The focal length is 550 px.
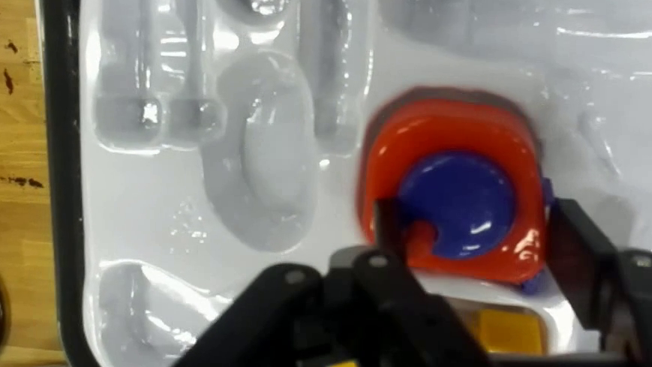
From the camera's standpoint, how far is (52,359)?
0.426 meters

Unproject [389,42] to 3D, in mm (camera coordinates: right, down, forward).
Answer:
(20, -45, 173)

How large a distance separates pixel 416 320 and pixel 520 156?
0.249 ft

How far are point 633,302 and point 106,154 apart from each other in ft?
0.570

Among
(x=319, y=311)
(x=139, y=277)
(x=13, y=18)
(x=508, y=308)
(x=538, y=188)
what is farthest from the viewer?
(x=13, y=18)

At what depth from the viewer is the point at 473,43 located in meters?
0.171

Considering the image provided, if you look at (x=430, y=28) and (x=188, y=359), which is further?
(x=430, y=28)

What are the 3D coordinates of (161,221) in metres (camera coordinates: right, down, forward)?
(-0.059, 0.014, 0.205)

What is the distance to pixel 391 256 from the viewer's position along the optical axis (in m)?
0.126

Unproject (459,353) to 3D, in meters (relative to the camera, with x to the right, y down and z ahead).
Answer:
(0.021, 0.027, 0.088)

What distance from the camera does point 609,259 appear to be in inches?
4.86

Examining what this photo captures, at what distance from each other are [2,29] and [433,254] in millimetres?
338

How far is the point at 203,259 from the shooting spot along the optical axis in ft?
0.678

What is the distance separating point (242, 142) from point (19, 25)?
25.4 centimetres

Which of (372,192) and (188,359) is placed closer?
(188,359)

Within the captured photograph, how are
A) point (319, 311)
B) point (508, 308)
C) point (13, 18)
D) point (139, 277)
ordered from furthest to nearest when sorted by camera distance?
point (13, 18), point (139, 277), point (508, 308), point (319, 311)

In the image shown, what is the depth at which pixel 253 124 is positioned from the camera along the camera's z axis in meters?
0.192

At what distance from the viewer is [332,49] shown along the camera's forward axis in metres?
0.180

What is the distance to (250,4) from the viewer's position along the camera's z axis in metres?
0.183

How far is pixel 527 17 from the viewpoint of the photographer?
0.563 feet

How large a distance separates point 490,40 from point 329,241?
0.086 meters

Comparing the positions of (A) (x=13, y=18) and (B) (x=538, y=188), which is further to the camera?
(A) (x=13, y=18)

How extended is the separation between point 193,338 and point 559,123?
15.6cm
